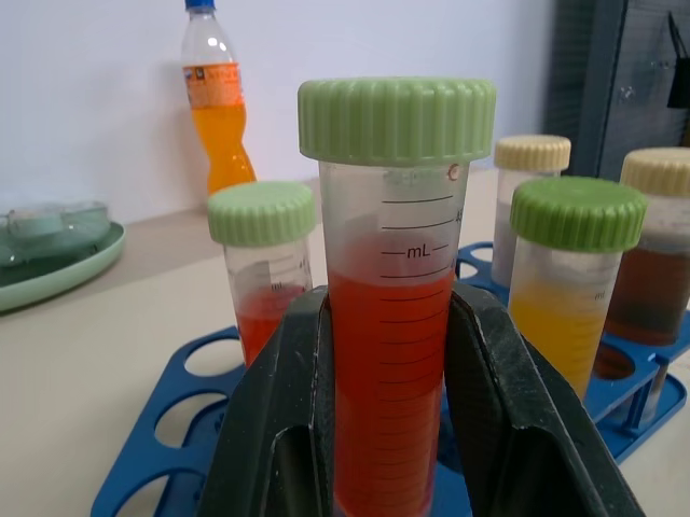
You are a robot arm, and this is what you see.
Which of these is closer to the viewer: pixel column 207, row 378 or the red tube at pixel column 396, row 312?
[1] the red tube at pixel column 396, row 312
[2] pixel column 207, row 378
1
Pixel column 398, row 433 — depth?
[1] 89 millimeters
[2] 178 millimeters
1
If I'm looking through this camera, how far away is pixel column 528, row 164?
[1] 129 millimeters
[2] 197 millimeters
2
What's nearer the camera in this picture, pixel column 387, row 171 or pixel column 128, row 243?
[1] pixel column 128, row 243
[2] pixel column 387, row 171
2
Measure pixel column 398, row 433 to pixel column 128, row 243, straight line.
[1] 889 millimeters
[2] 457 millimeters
2
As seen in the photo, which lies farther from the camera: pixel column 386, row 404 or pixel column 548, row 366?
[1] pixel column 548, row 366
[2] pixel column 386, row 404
2
